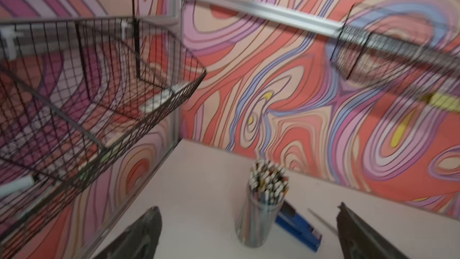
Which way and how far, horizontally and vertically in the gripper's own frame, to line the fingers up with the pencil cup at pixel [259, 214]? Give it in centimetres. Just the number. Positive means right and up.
[2.5, -24.5]
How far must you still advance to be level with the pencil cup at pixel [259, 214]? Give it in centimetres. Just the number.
17.8
